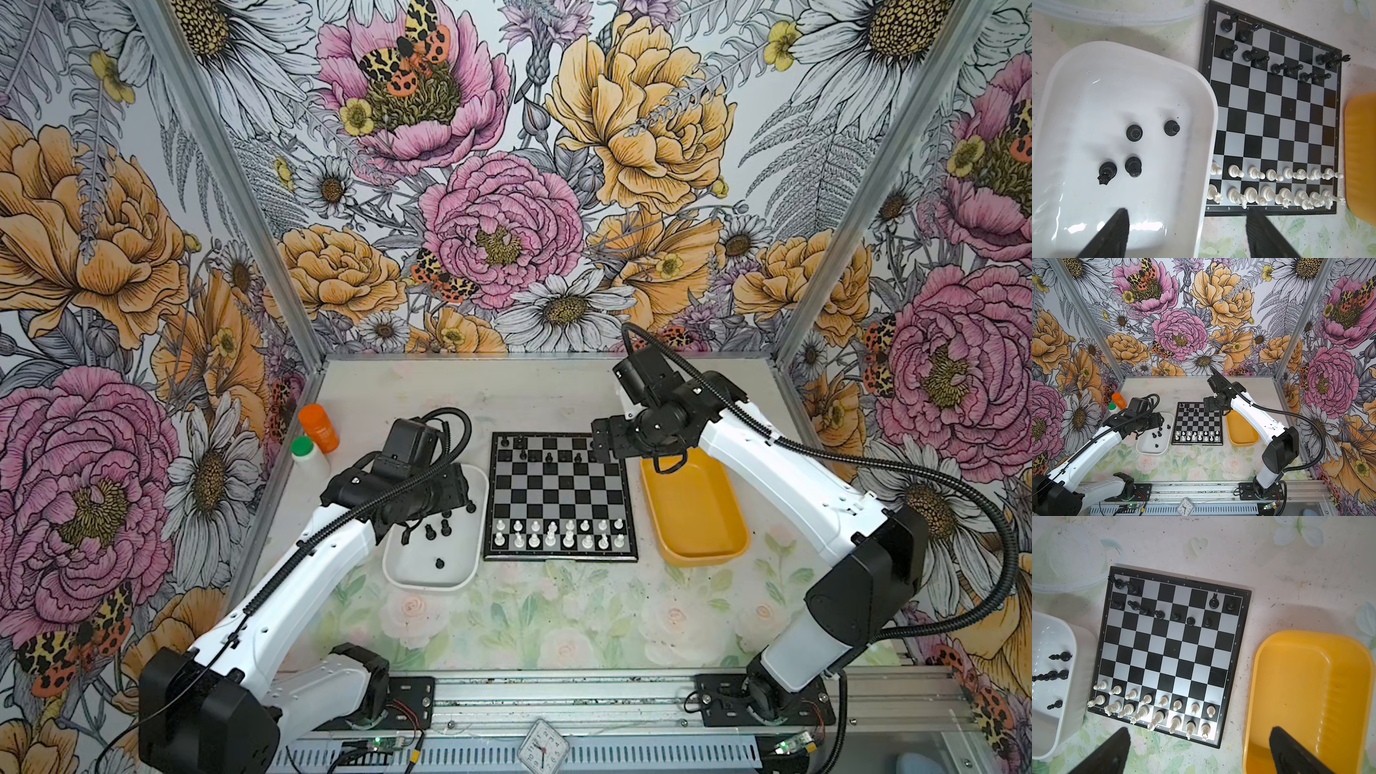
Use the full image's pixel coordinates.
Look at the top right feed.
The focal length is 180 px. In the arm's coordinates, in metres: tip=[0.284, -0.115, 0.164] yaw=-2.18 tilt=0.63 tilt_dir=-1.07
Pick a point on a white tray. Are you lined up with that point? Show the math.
White tray: pixel (1104, 85)
Spot straight below the gripper: (1151, 168)
Offset right in the image ~ -0.059 m
Offset up in the image ~ 0.097 m
Image right, in the arm's axes = (cos(yaw), sin(yaw)) = (cos(-2.18), sin(-2.18)) = (-0.572, -0.820)
Image up, in the arm's axes = (-sin(yaw), cos(yaw)) = (0.820, -0.572)
Move = offset right * image right + offset up * image up = -0.059 * (-0.572, -0.820) + 0.097 * (0.820, -0.572) = (0.113, -0.007) m
New position = tip + move = (0.284, -0.115) + (0.113, -0.007) = (0.397, -0.122) m
Distance to move = sqrt(0.113**2 + (-0.007)**2) = 0.113 m
Lined up (within 0.02 m)? 0.113 >= 0.02, so no
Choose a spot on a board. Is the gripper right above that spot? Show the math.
Board: pixel (1272, 116)
Spot straight below the gripper: (1151, 168)
Offset right in the image ~ 0.186 m
Offset up in the image ~ 0.067 m
Image right, in the arm's axes = (cos(yaw), sin(yaw)) = (cos(-2.18), sin(-2.18)) = (-0.572, -0.820)
Image up, in the arm's axes = (-sin(yaw), cos(yaw)) = (0.820, -0.572)
Move = offset right * image right + offset up * image up = 0.186 * (-0.572, -0.820) + 0.067 * (0.820, -0.572) = (-0.051, -0.191) m
New position = tip + move = (0.284, -0.115) + (-0.051, -0.191) = (0.233, -0.306) m
Distance to move = sqrt((-0.051)**2 + (-0.191)**2) = 0.198 m
Lined up (within 0.02 m)? 0.198 >= 0.02, so no
